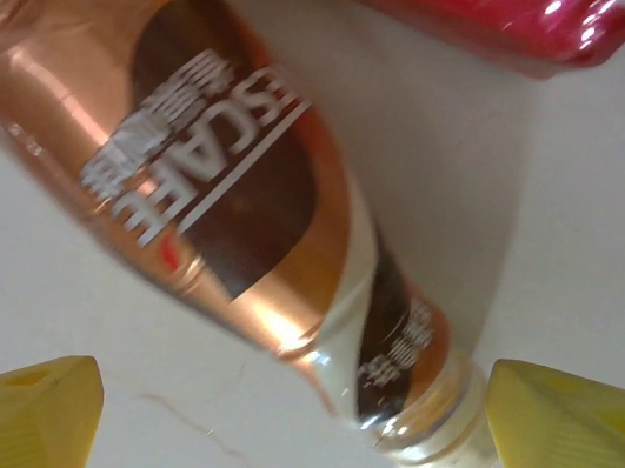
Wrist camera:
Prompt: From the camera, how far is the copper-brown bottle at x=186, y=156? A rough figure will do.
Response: Approximately 8 centimeters

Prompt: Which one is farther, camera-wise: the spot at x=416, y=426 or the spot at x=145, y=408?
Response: The spot at x=145, y=408

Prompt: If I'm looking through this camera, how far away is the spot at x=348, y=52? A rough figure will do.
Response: Approximately 12 centimeters

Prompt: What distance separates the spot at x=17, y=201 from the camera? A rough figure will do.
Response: Approximately 15 centimeters

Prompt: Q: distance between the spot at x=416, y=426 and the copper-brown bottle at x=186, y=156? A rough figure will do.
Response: Approximately 8 centimeters

